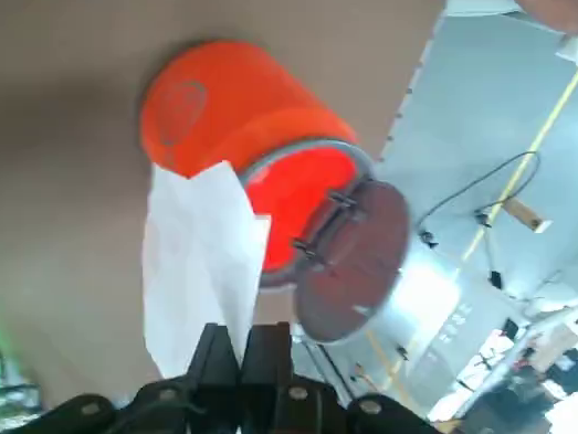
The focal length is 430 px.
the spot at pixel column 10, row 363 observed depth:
0.6 metres
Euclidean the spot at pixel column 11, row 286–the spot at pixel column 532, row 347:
2.3 metres
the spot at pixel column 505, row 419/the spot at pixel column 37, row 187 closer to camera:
The spot at pixel column 37, row 187
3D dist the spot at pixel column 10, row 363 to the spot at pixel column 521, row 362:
2.3 metres
